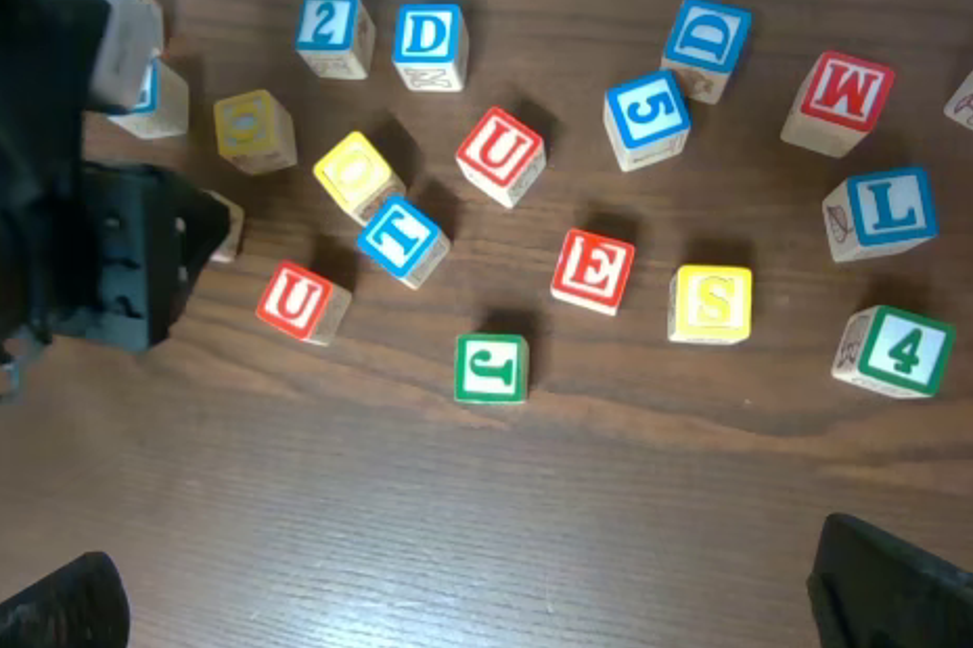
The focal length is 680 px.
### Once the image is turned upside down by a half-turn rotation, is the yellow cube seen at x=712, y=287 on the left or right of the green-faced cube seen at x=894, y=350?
right

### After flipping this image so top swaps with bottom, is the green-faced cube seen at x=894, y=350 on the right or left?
right

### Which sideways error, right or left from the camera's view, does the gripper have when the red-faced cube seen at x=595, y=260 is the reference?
left

